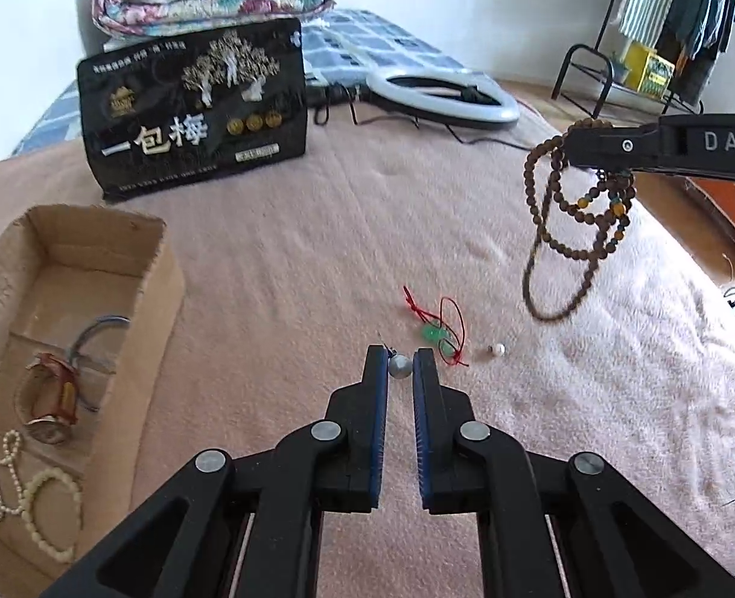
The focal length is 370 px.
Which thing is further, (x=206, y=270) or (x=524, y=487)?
(x=206, y=270)

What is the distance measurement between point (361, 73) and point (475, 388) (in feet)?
2.057

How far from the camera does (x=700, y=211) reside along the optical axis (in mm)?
1145

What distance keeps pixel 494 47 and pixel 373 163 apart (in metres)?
1.770

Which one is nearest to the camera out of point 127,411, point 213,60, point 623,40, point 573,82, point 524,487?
point 524,487

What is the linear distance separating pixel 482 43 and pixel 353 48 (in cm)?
122.7

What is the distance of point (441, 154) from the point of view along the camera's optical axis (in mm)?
422

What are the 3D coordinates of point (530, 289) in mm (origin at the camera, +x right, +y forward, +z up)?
(138, 295, 7)

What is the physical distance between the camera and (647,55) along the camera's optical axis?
1.274 metres

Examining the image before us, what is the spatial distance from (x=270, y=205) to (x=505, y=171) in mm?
283

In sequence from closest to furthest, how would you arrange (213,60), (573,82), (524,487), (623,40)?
(524,487) < (213,60) < (623,40) < (573,82)

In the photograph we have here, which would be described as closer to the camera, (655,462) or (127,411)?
(127,411)

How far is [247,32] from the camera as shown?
274mm

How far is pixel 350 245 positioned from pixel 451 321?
0.104 metres

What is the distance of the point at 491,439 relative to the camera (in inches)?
2.99

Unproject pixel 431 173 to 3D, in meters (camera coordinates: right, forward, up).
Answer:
(0.070, 0.392, 0.138)

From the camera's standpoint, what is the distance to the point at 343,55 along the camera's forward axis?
0.700 metres

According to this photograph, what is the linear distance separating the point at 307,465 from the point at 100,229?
25.4 cm

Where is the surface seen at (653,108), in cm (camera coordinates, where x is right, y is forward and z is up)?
(219.4, 194.3, 142.4)

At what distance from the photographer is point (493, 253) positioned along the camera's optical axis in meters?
0.317

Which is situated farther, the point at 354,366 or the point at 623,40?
the point at 623,40

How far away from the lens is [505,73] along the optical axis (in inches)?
67.08

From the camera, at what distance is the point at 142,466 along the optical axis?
17.7 centimetres
